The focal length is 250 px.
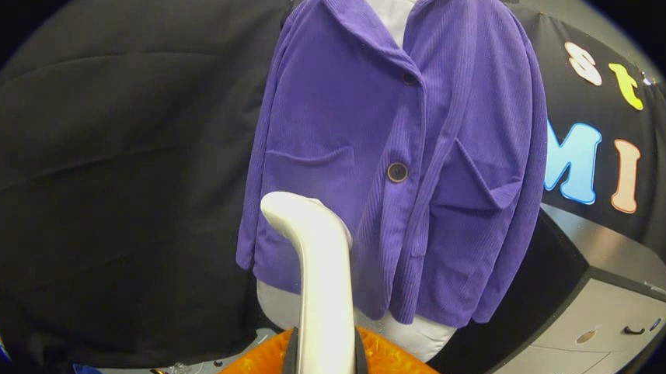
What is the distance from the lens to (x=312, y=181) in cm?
31.5

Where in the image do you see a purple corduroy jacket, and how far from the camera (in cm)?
[394,141], 25.8 cm

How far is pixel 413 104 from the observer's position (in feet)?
0.812

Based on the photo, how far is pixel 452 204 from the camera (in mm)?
240

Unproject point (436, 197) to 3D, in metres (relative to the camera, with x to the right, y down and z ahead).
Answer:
(0.105, 0.010, 0.246)

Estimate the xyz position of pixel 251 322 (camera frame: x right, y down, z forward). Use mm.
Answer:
(-411, 766, 1054)

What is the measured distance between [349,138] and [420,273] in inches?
7.45

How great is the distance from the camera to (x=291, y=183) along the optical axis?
32.9 centimetres

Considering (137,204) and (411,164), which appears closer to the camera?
(411,164)

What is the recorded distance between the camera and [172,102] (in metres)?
0.642

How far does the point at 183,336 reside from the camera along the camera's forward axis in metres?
0.786

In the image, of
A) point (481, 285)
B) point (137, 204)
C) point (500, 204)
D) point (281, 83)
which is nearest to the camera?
point (500, 204)

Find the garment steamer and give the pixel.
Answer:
(320, 296)

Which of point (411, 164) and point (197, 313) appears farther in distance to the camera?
point (197, 313)

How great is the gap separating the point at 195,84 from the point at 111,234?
616 millimetres

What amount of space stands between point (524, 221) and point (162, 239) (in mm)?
944

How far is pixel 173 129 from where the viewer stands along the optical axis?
672 millimetres

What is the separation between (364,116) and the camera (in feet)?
0.923

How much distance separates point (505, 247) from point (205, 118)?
0.880 m
